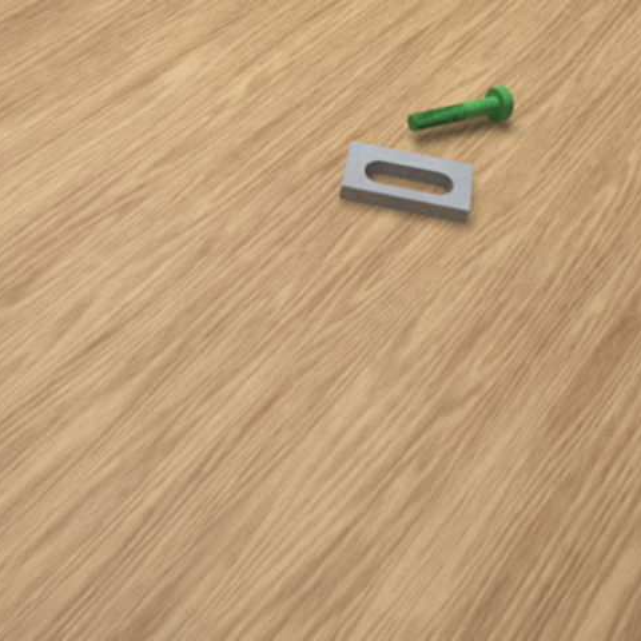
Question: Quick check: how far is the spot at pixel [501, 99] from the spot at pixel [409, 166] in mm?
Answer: 90

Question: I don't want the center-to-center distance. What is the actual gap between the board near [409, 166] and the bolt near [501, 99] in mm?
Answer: 23

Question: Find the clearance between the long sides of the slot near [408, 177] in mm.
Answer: 21

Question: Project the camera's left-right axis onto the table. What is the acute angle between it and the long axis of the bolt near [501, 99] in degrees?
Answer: 25

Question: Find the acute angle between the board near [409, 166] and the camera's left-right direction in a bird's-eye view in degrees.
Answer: 9

